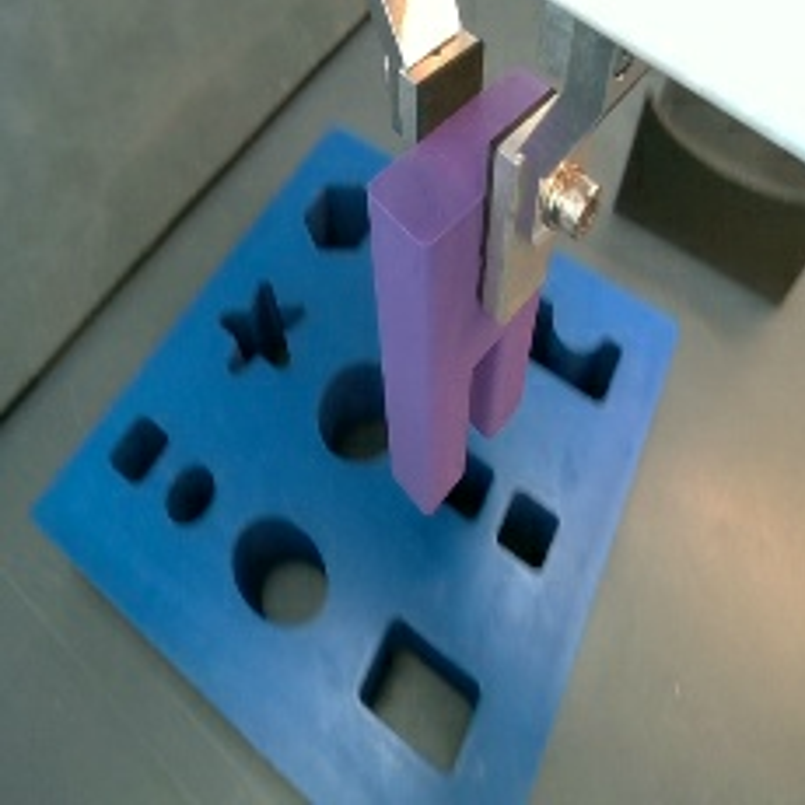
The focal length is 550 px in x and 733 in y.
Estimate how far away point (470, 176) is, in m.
0.13
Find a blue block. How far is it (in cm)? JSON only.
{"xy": [243, 453], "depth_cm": 25.9}
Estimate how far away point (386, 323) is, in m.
0.15
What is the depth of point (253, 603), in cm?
25.3
